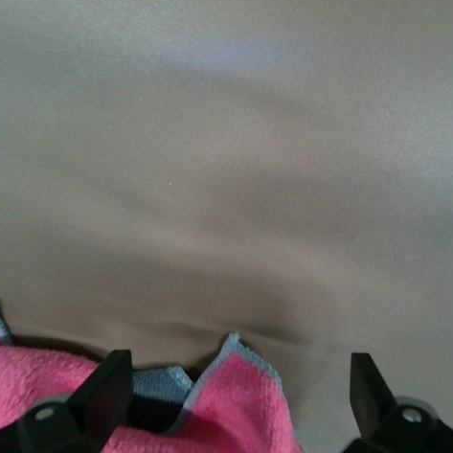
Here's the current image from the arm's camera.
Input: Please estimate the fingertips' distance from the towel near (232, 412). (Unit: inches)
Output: around 1.1 inches
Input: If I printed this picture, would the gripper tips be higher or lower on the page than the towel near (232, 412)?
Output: higher
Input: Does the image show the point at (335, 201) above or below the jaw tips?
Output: above
